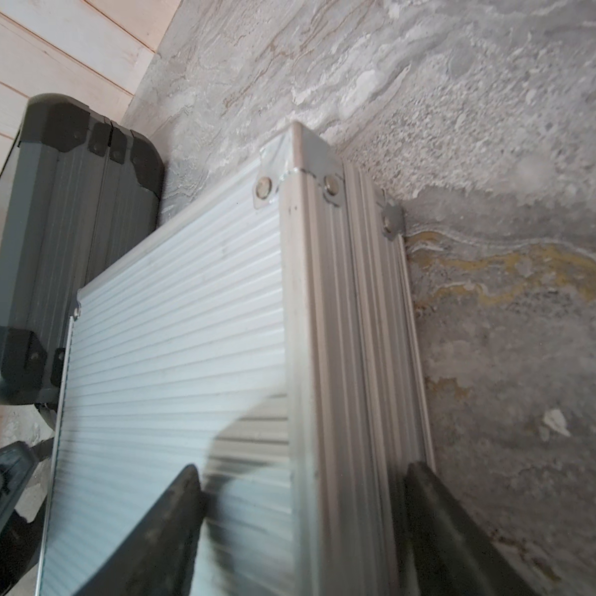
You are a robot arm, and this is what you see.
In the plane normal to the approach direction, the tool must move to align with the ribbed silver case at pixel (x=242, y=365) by 21 mm left and 26 mm up.
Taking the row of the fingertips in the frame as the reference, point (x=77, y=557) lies below it.
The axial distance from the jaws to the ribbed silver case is 18 mm.
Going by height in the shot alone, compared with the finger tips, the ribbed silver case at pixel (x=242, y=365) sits higher.
